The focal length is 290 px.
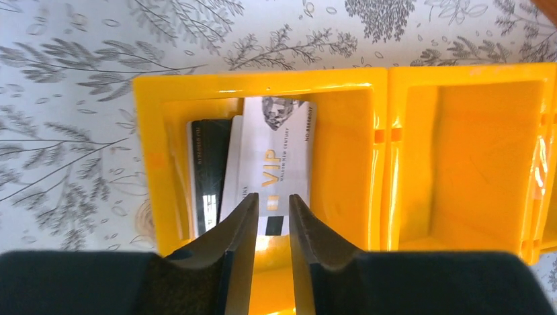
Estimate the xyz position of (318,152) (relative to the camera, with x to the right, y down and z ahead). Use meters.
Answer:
(0.029, -0.004, 0.209)

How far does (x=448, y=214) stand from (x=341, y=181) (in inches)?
5.34

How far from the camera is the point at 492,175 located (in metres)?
0.210

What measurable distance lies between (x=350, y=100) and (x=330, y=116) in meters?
0.026

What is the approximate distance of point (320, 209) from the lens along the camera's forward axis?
0.710ft

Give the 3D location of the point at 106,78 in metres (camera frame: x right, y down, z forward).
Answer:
(-0.108, -0.050, 0.180)

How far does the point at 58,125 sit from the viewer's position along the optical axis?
179 mm

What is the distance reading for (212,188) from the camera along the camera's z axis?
0.653 feet

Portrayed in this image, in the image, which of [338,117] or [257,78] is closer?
[257,78]

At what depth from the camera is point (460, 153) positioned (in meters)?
0.234

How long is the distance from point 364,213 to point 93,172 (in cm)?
17.4

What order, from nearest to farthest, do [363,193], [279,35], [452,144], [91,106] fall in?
[363,193] → [91,106] → [279,35] → [452,144]

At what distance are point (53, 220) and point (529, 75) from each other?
0.312 metres

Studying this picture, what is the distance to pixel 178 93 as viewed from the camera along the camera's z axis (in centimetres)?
12.0

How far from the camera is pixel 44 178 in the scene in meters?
0.182

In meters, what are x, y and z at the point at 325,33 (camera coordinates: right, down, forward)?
(0.034, -0.091, 0.211)

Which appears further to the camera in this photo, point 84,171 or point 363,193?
point 84,171

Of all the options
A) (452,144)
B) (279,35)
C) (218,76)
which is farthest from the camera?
(452,144)

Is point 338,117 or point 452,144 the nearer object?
point 338,117

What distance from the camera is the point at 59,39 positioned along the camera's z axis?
17.0 centimetres

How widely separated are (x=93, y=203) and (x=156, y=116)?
0.379ft

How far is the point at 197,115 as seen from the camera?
19.4 cm

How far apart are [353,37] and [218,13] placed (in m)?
0.100
